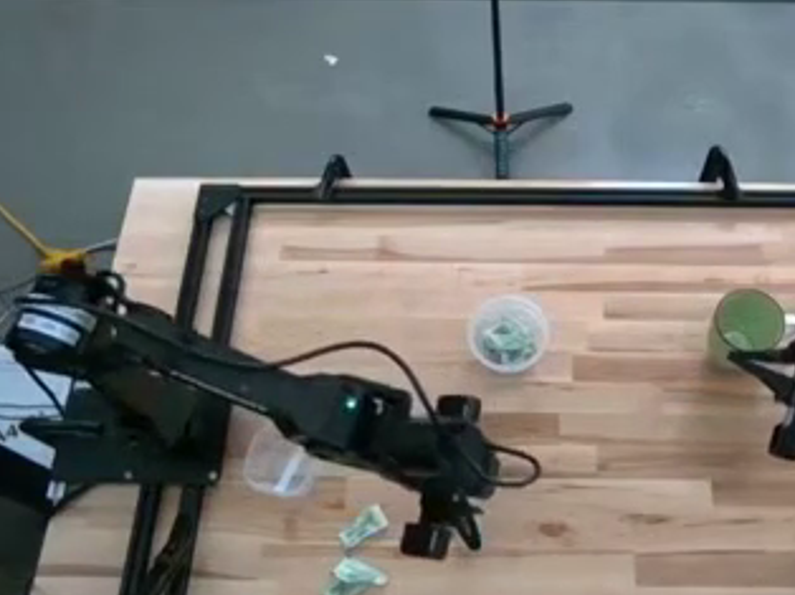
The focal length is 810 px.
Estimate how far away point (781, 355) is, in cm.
88.4
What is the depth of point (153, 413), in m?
0.877
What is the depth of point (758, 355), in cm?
89.3
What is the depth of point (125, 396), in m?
0.815
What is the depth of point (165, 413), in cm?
89.1
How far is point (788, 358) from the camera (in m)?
0.876
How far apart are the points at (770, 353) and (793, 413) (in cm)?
7.1
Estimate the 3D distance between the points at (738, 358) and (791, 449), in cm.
11.3
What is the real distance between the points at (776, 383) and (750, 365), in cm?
3.3
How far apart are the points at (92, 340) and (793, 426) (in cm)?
69.6
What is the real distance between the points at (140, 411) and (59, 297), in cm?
21.4
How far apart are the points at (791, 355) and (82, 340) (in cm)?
69.7
